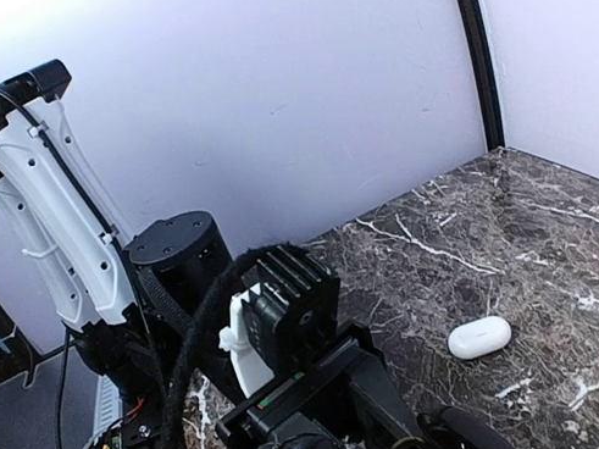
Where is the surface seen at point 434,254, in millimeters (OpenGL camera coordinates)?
(185, -40, -551)

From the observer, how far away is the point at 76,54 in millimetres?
522

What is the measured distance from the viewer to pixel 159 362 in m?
0.279

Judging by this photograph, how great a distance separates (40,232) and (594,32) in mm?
749

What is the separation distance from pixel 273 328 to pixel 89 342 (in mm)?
345

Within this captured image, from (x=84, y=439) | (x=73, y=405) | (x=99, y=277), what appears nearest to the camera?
(x=99, y=277)

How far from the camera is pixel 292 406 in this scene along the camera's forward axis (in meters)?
0.185

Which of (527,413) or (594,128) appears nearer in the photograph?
(527,413)

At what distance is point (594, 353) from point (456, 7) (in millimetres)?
657

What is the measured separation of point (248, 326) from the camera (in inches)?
6.58

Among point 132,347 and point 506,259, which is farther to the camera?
point 506,259

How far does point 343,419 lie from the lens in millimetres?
205

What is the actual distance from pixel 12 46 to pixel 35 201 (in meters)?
0.398

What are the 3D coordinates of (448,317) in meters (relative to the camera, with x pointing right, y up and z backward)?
(0.169, -0.104, -0.445)

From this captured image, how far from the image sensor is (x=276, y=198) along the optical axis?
70.7 centimetres

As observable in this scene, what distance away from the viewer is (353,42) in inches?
25.92

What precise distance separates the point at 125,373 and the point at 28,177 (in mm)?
287

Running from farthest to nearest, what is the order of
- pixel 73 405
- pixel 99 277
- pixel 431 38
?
pixel 431 38 → pixel 73 405 → pixel 99 277

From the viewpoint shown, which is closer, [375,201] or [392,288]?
[392,288]

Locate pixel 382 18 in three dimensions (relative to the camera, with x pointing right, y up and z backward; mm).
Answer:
(142, 358, -660)

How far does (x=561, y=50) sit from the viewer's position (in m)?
0.549

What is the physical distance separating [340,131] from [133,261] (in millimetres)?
537

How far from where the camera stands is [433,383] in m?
0.375
